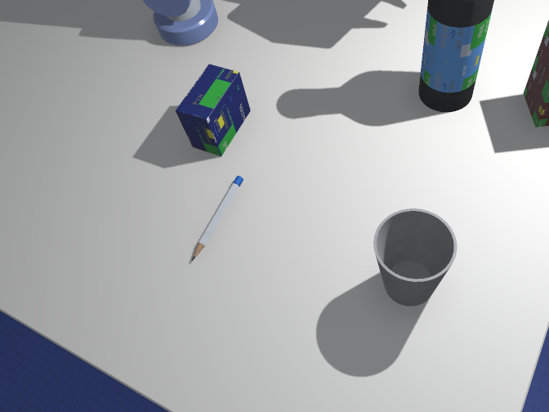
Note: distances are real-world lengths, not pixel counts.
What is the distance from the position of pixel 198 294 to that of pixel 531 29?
63.2cm

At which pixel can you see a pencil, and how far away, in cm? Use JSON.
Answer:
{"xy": [218, 215], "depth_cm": 70.4}

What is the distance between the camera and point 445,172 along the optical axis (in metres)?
0.695

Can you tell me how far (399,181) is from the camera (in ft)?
2.292

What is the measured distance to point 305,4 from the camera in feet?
2.981

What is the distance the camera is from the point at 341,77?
810mm

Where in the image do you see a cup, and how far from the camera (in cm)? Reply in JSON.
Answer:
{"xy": [413, 254], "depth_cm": 62.2}

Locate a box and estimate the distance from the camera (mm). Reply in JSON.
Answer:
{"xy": [214, 109], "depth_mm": 707}

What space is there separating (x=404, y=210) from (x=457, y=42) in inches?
9.15

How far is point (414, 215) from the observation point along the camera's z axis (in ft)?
1.853

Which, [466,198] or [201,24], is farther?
[201,24]

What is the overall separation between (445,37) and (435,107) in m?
0.126

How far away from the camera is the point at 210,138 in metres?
0.735

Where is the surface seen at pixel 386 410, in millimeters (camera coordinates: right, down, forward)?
(118, 215, 557)

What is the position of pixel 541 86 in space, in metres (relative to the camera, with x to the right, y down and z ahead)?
(0.344, -0.155, 0.675)

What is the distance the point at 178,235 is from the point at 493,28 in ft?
1.873

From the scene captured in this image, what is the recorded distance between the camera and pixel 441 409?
549 millimetres

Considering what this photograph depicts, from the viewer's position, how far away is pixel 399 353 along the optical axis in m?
0.585
